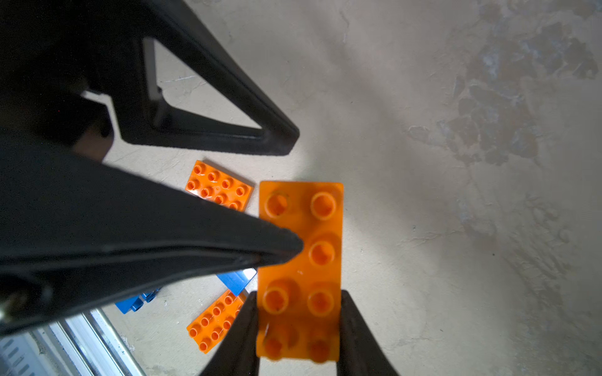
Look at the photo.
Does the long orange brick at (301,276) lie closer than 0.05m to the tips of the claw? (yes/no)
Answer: yes
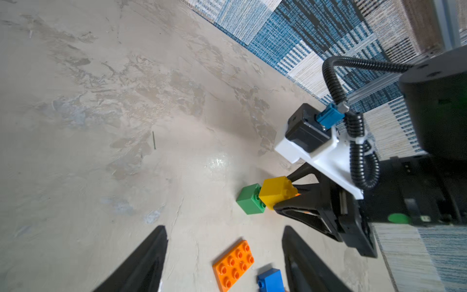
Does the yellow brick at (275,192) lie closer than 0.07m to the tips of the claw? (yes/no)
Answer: no
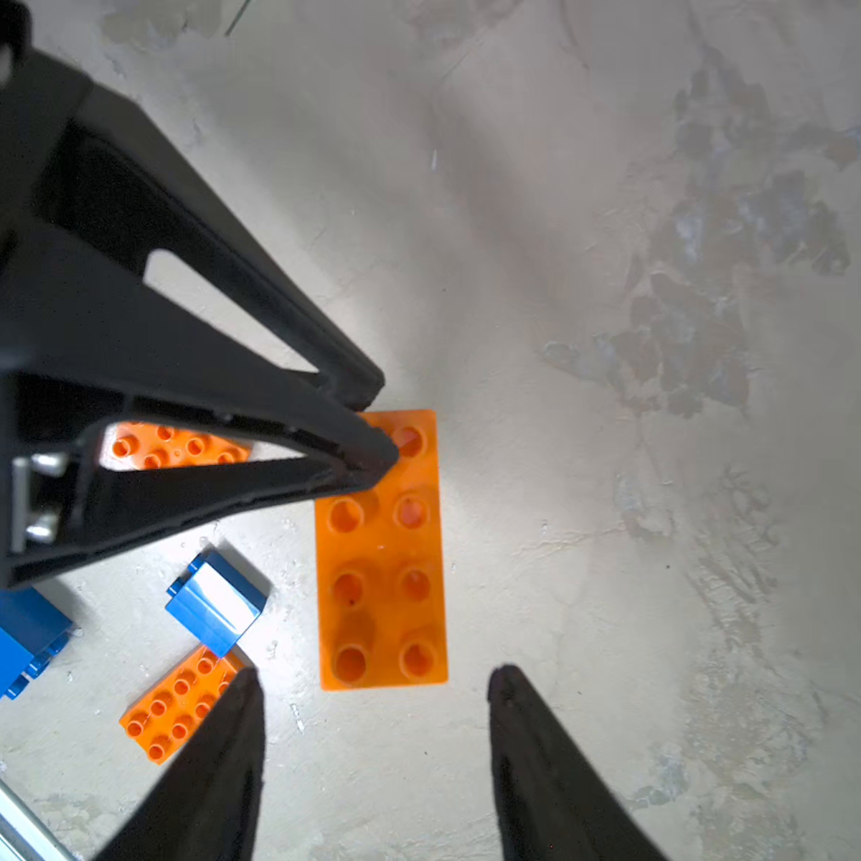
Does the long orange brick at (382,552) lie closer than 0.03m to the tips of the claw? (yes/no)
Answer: no
